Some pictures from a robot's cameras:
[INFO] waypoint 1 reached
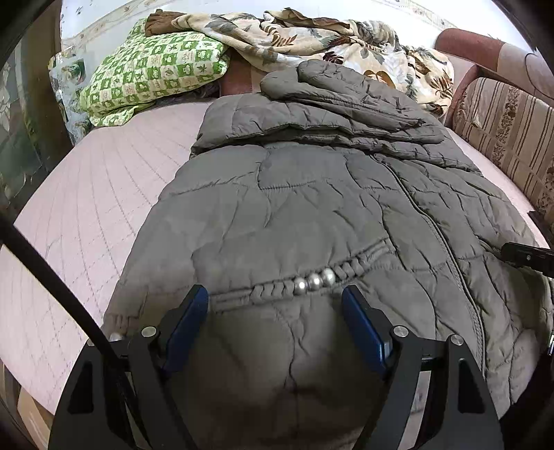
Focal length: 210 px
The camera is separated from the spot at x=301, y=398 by 7.8 centimeters.
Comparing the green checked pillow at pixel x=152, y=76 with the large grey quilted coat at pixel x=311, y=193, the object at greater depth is the green checked pillow.
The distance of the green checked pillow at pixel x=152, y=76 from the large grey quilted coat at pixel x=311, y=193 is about 57.1 centimeters.
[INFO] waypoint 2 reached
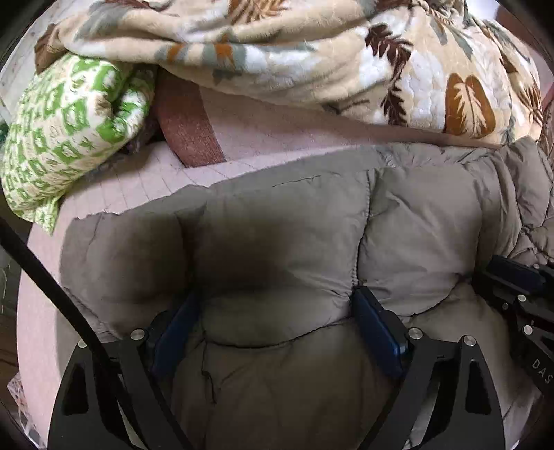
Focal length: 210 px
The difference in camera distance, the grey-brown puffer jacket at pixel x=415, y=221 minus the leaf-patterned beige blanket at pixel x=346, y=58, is -6.5 centimeters.
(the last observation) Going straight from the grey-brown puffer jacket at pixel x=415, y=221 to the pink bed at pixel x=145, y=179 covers 33.8 centimeters.
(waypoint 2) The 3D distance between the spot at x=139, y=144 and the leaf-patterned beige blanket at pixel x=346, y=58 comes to 33.9 centimeters.
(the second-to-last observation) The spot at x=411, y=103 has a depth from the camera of 27.2 centimeters.
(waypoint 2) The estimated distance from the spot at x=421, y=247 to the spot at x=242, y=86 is 20.0 centimeters.
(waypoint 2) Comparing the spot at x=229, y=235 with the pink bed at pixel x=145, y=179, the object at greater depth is the pink bed at pixel x=145, y=179.
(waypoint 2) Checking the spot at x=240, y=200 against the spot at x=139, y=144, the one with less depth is the spot at x=240, y=200.
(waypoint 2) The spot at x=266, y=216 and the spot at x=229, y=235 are 1.9 centimeters apart.
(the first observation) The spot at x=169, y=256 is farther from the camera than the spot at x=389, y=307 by 2.8 centimeters.
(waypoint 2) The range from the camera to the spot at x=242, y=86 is 17.1 centimeters.
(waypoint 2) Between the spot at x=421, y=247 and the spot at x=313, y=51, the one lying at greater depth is the spot at x=313, y=51.
